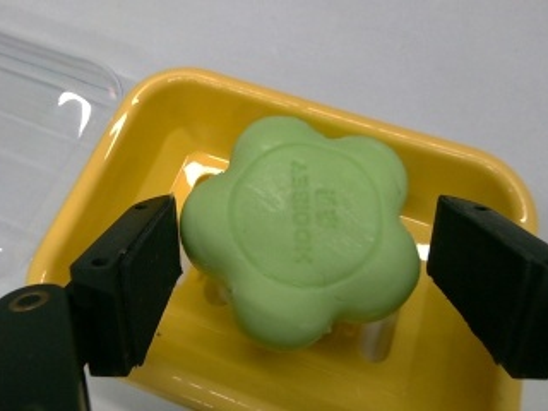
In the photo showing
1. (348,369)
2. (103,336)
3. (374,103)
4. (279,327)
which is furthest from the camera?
(374,103)

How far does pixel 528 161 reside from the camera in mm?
152

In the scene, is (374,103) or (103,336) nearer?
(103,336)

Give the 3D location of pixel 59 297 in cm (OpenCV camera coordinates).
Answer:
(-3.6, 1.5, 6.2)

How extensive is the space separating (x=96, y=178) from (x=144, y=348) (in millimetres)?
58

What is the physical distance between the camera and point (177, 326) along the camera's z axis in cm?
12.2

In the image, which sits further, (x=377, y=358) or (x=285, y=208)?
(x=377, y=358)

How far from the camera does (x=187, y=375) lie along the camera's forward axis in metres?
0.090

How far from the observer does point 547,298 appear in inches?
2.56

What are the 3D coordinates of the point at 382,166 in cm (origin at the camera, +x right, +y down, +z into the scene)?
(2.9, -1.0, 10.0)

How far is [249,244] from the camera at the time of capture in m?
0.090

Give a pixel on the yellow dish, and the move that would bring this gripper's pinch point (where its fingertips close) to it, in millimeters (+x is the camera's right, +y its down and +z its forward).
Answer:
(459, 172), offset (49, -19, 2)

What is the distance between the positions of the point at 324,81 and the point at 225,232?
0.101 meters

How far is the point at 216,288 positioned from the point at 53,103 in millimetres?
109

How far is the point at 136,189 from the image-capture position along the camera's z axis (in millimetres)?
124

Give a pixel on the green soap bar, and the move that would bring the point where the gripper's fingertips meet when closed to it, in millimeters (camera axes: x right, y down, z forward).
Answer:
(303,228), offset (-1, -3, -21)

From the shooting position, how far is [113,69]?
164 mm

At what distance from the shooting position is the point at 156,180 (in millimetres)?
130

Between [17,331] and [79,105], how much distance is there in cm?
12.9
